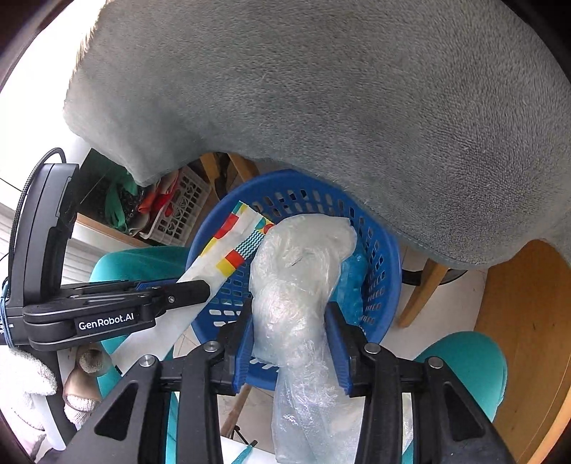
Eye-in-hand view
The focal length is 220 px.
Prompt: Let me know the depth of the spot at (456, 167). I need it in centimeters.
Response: about 6.9 centimeters

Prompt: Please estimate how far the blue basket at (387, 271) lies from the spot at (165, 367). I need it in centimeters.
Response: about 20.0 centimeters

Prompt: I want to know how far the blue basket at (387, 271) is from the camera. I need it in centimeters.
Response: about 20.1 centimeters

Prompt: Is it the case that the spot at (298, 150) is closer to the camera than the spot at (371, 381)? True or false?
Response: false

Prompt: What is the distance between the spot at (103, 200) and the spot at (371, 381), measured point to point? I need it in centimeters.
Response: about 67.8 centimeters

